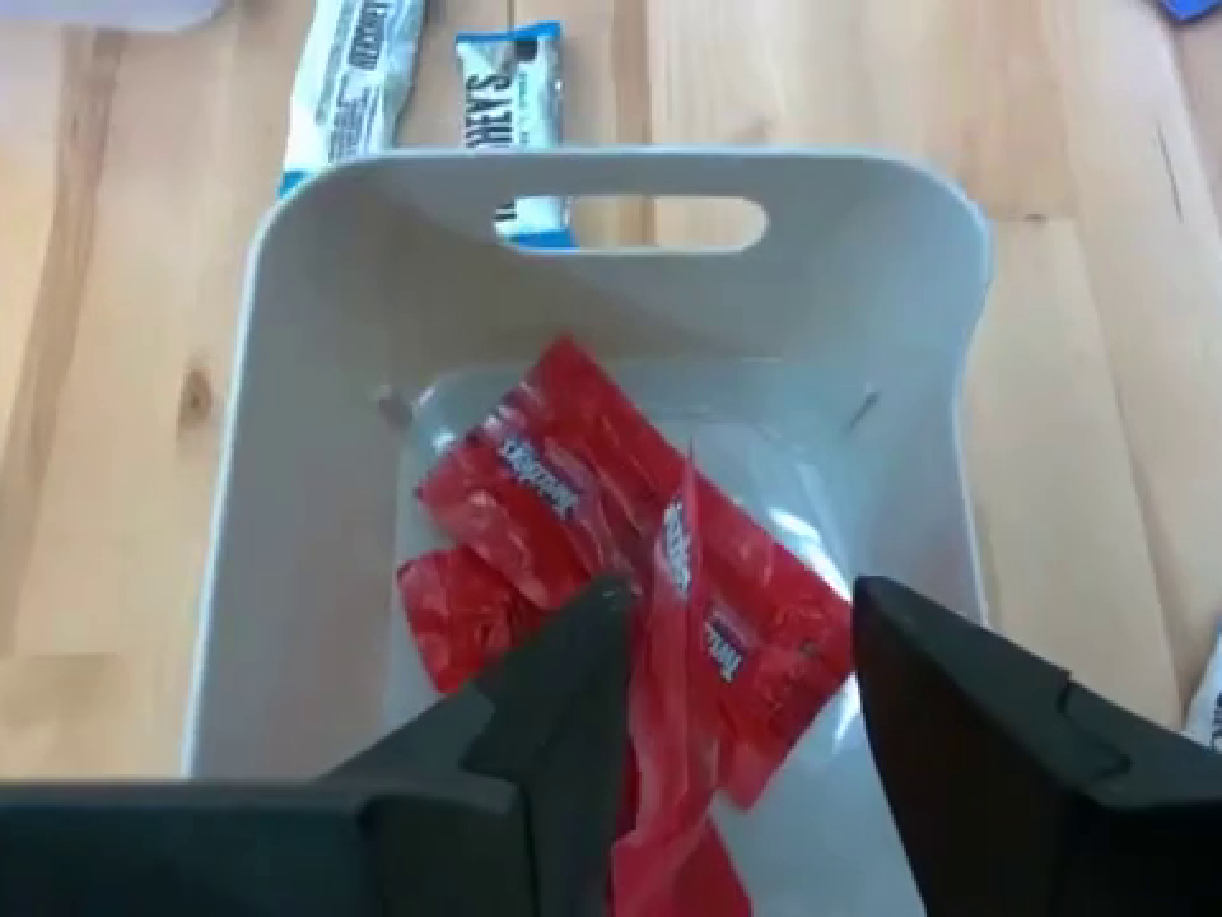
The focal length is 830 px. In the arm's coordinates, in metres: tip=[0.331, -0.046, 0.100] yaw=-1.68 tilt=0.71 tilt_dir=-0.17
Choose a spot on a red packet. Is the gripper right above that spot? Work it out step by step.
Red packet: at (668, 739)
Where the gripper would land: (694, 682)
Gap right in the picture ≈ -0.007 m
Gap up in the picture ≈ -0.013 m
Picture right, in the arm's axes = (cos(yaw), sin(yaw)) = (cos(-1.68), sin(-1.68)) = (-0.109, -0.994)
Picture up, in the arm's axes = (-sin(yaw), cos(yaw)) = (0.994, -0.109)
Move = gap right × picture right + gap up × picture up = -0.007 × (-0.109, -0.994) + (-0.013) × (0.994, -0.109) = (-0.012, 0.008) m
New position = tip + move = (0.331, -0.046) + (-0.012, 0.008) = (0.319, -0.038) m
Length of the move = √((-0.012)² + 0.008²) = 0.014 m
Lined up (within 0.02 m)? 0.014 < 0.02, so yes
